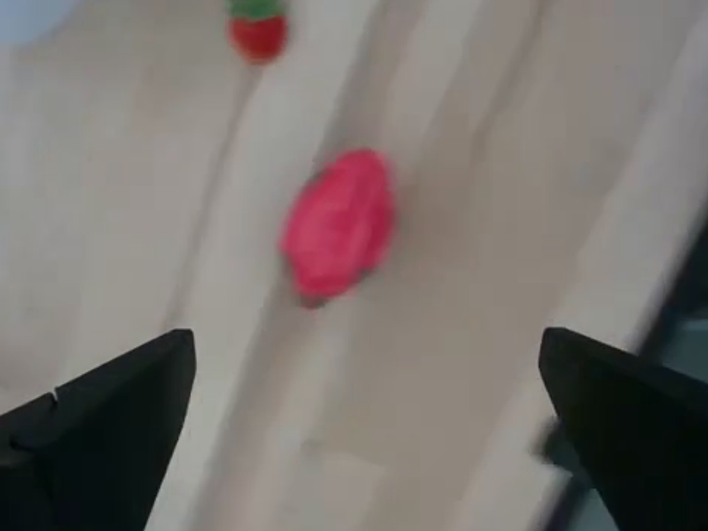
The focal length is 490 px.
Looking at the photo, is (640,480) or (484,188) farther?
(484,188)

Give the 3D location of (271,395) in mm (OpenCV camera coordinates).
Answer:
(-45, 70, 261)

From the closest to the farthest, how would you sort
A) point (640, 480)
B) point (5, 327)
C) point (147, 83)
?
point (640, 480), point (147, 83), point (5, 327)

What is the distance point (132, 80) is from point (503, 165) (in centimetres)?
18.5

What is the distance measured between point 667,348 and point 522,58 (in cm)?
16.4

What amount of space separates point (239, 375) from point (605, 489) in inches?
7.96

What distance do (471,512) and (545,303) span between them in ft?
0.405

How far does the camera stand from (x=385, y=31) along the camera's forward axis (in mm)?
231

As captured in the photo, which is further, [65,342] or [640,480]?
[65,342]

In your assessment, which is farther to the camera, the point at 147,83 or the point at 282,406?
the point at 282,406

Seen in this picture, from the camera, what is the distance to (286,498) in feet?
0.891

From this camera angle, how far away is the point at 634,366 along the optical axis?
0.281 ft

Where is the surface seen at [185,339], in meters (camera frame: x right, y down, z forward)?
(-0.035, 0.015, 0.100)

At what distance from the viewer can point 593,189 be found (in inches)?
9.59

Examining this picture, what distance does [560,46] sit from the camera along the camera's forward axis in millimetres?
232

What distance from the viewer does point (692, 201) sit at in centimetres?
24.5

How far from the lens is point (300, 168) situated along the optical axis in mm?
241

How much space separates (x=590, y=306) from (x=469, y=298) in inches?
2.41

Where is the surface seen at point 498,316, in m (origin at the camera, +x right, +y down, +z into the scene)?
(0.073, 0.026, 0.254)

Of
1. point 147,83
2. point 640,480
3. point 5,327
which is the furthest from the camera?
point 5,327

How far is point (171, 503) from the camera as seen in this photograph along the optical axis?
0.892 feet

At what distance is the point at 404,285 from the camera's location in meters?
0.251

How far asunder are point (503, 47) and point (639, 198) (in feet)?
0.323
